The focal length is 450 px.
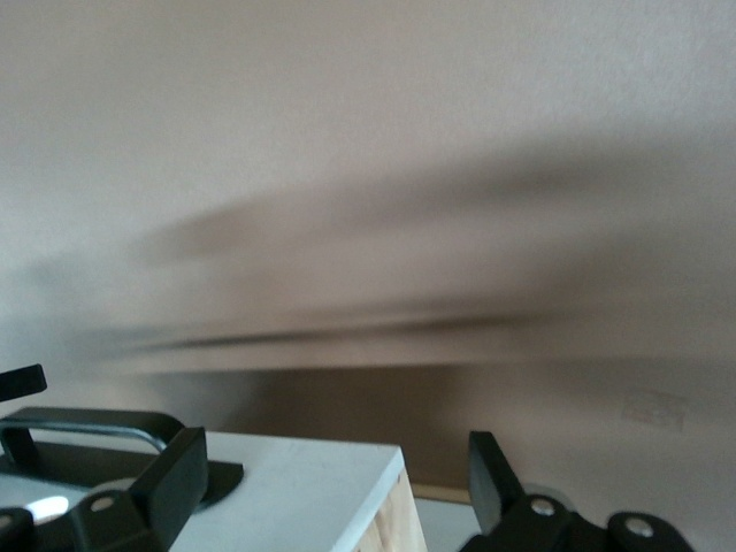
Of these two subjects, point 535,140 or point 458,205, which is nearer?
point 535,140

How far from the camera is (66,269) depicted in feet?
1.505

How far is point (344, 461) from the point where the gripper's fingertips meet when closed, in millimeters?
29

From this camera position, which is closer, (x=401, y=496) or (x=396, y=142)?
(x=401, y=496)

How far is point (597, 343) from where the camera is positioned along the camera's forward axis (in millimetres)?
247

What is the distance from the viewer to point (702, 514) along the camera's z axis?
250mm

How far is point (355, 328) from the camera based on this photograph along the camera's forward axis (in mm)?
317

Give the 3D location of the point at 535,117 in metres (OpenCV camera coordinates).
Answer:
(0.084, -0.082, 0.226)

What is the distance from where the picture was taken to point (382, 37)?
0.808 ft

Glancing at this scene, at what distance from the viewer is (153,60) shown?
32.2cm

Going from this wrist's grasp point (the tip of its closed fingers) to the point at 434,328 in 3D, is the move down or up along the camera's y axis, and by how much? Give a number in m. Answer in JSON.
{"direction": "up", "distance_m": 0.027}

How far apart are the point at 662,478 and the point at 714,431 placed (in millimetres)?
42

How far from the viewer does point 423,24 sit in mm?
235

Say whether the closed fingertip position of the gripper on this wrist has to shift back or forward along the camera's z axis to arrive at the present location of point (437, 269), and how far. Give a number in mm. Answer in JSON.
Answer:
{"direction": "forward", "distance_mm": 112}

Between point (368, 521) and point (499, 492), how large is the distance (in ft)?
0.226

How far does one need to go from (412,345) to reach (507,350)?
63mm

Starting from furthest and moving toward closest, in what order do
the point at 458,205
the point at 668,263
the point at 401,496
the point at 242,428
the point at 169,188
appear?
1. the point at 242,428
2. the point at 169,188
3. the point at 458,205
4. the point at 668,263
5. the point at 401,496

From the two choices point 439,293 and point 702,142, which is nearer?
point 702,142

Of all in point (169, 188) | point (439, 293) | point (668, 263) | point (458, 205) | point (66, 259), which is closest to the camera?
point (668, 263)

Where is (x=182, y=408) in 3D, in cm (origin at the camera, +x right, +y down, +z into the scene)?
(-18.9, 13.2, 44.4)

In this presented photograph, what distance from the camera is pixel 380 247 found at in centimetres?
28.8

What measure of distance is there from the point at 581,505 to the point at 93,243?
1.512ft

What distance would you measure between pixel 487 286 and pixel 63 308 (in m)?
0.464

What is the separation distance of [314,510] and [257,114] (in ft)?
0.801

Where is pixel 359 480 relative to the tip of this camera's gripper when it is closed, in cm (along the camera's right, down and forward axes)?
(0.6, 1.9, 0.9)

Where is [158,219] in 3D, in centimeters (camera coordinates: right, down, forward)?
(-17.9, -4.9, 37.3)

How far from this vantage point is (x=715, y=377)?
0.226 metres
